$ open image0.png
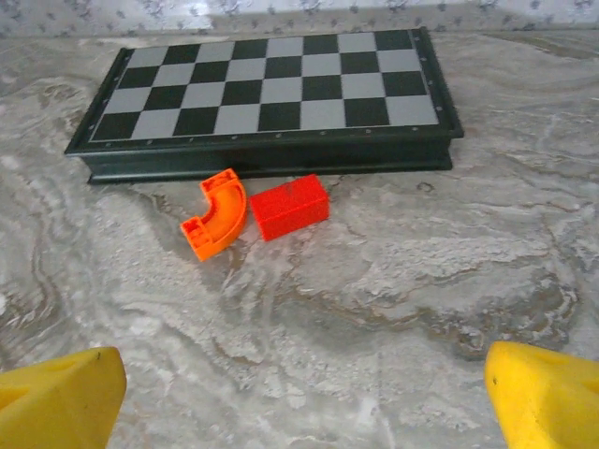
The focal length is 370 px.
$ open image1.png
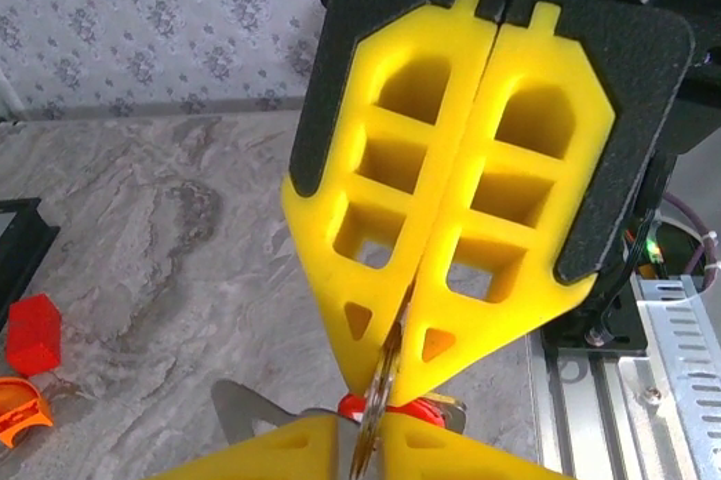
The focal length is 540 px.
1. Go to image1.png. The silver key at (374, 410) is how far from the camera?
Approximately 8.6 centimetres.
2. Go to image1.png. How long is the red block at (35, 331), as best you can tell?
Around 6.8 centimetres, longest side.
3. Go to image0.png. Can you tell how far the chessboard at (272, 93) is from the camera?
About 35.8 centimetres from the camera.
